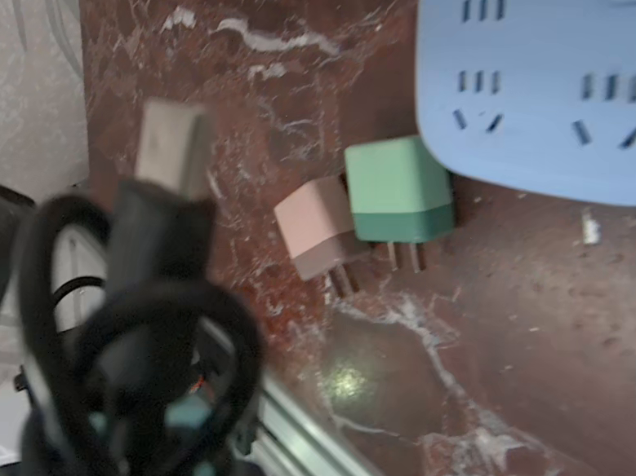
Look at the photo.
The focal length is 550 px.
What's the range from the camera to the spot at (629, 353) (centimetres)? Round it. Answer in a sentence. The depth of the spot at (629, 353) is 26 centimetres.
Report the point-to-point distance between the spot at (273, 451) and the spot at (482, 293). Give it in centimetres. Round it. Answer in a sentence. A straight line from the spot at (273, 451) to the spot at (482, 293) would be 24 centimetres long.
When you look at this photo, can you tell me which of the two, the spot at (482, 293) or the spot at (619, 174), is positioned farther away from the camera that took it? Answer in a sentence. Between the spot at (482, 293) and the spot at (619, 174), the greater distance from the camera belongs to the spot at (482, 293).
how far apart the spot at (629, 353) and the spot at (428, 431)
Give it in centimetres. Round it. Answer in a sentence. The distance from the spot at (629, 353) to the spot at (428, 431) is 12 centimetres.
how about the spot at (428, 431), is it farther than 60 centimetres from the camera No.
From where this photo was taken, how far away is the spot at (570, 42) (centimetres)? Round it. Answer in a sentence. From the lens, the spot at (570, 42) is about 21 centimetres away.
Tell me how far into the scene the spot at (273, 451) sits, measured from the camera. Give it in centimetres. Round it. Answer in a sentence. The camera is separated from the spot at (273, 451) by 46 centimetres.
